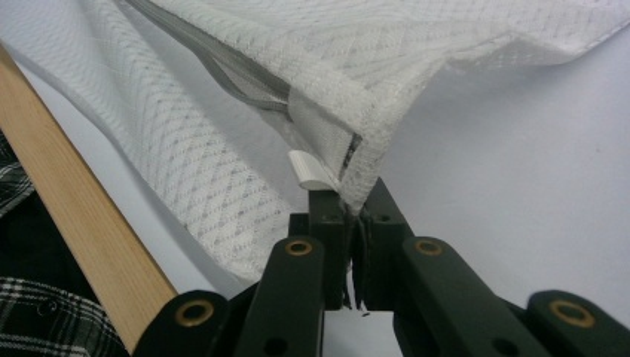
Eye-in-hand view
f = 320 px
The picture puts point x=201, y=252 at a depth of 16 centimetres.
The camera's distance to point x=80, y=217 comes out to 18 centimetres.
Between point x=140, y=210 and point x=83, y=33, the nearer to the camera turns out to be point x=140, y=210.
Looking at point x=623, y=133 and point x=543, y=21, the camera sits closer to point x=623, y=133.
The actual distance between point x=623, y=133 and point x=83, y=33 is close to 33 centimetres.
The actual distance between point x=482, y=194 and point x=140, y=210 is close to 17 centimetres.
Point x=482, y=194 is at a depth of 15 centimetres.
